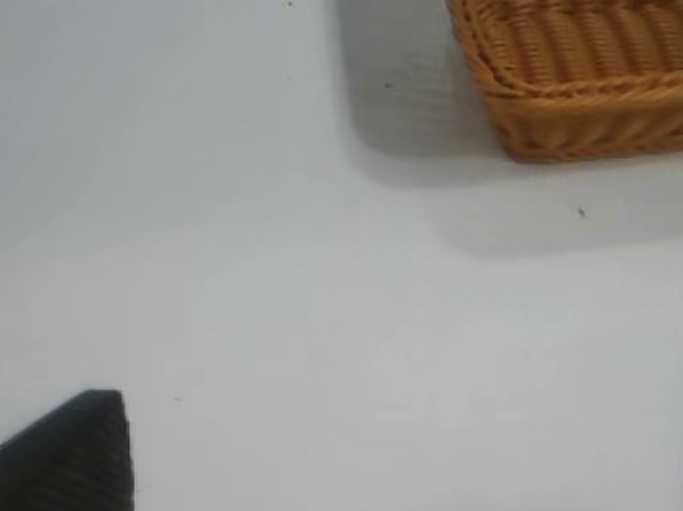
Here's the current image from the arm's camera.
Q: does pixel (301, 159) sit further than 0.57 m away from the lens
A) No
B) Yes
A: A
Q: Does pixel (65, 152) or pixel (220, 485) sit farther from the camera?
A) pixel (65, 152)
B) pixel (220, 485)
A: A
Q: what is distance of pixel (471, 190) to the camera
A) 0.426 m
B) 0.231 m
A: A
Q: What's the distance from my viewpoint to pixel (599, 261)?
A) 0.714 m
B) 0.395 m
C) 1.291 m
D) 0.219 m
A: B
